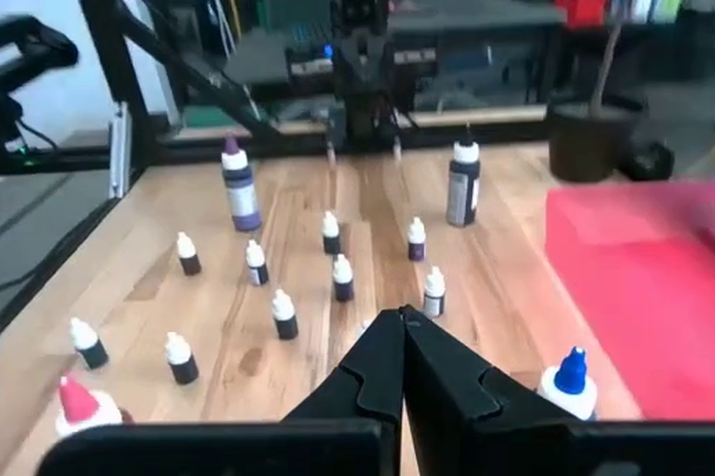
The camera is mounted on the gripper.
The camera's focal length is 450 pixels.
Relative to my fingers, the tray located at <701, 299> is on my right.
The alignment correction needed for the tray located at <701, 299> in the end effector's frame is 0.300m to the right and 0.130m down.
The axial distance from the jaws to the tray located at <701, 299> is 0.271m.
